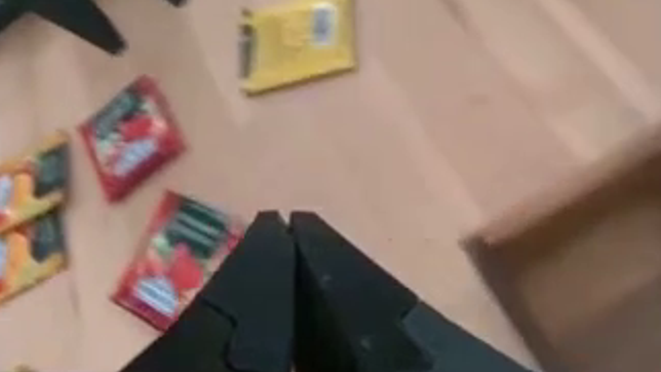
farthest of pixel column 42, row 56 and pixel column 198, row 202: pixel column 42, row 56
pixel column 577, row 161 depth (from camera) (inches): 12.8
farther of pixel column 651, row 198 and pixel column 60, row 97: pixel column 60, row 97
3D dist pixel column 623, row 109 to pixel column 651, row 198 (inches): 2.0
pixel column 623, row 109 camera depth (inches): 12.8
Euclidean pixel column 42, row 56–pixel column 337, row 331 (inches): 20.4
pixel column 337, row 331 distance from viewpoint (inches): 3.0
